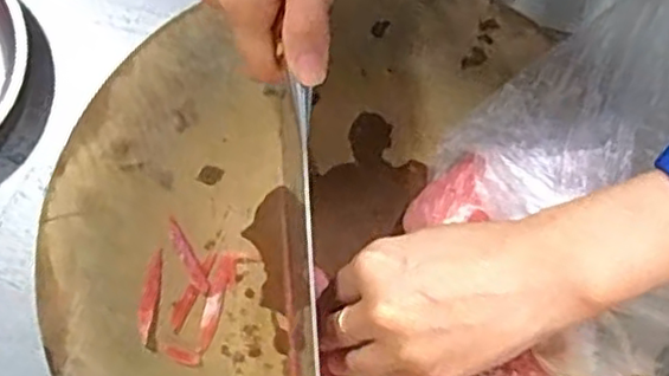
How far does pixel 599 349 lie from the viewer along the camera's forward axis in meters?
0.372

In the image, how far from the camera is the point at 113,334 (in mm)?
412

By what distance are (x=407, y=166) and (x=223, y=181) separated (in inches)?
4.12

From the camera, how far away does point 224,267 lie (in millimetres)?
425

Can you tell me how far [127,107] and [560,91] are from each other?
0.235 m

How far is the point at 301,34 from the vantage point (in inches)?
13.51

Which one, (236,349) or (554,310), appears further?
(236,349)

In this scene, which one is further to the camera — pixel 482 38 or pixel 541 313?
pixel 482 38

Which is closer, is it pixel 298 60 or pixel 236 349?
pixel 298 60

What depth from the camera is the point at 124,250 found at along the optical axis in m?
0.423

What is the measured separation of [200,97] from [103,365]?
0.159 metres

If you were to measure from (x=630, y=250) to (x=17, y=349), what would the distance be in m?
0.341

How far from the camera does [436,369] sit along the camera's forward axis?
33.2cm

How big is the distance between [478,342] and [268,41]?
6.39 inches

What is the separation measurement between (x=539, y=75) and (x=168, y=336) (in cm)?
24.0

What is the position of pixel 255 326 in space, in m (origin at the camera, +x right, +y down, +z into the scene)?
(-0.044, 0.077, 0.418)

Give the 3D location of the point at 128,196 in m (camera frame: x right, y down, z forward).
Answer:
(-0.114, 0.006, 0.429)

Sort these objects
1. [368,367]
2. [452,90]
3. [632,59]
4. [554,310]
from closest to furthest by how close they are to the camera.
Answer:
[554,310] < [368,367] < [632,59] < [452,90]

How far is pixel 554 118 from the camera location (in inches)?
15.48

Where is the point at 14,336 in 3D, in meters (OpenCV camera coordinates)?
(-0.188, 0.088, 0.447)

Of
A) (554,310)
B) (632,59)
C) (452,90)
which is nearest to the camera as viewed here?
(554,310)

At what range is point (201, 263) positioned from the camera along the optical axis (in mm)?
425

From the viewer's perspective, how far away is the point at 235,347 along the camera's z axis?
1.360 ft
